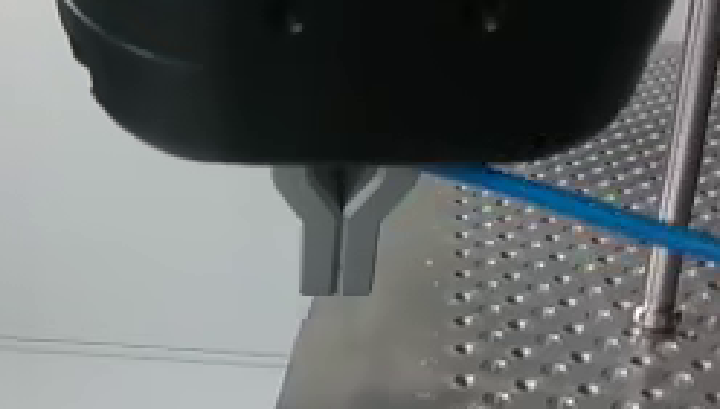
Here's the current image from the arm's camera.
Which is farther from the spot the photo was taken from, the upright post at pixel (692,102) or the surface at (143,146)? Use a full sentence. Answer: Between the upright post at pixel (692,102) and the surface at (143,146), the one lying at greater depth is the surface at (143,146).
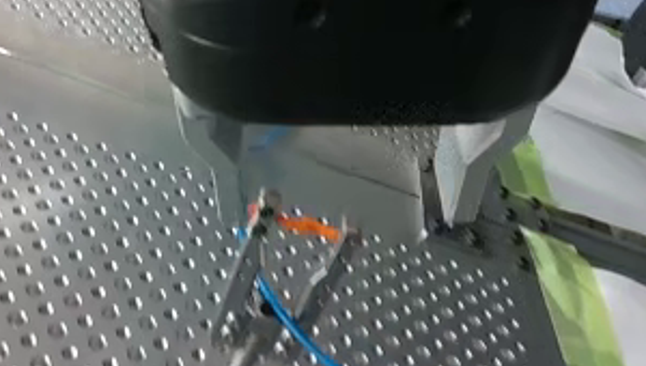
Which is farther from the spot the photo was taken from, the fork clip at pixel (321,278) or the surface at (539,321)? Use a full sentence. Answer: Between the fork clip at pixel (321,278) and the surface at (539,321), the one lying at greater depth is the surface at (539,321).
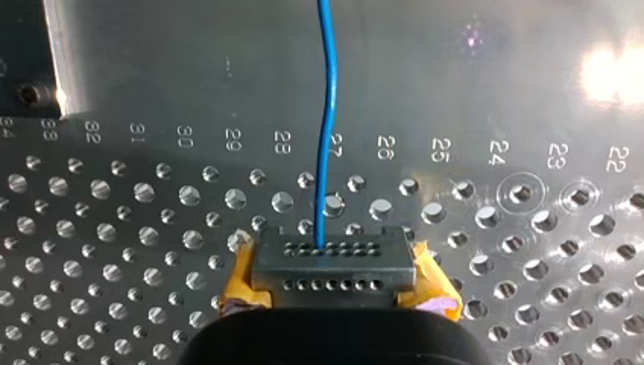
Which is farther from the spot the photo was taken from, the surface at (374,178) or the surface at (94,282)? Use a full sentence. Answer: Between the surface at (374,178) and the surface at (94,282), the one lying at greater depth is the surface at (94,282).
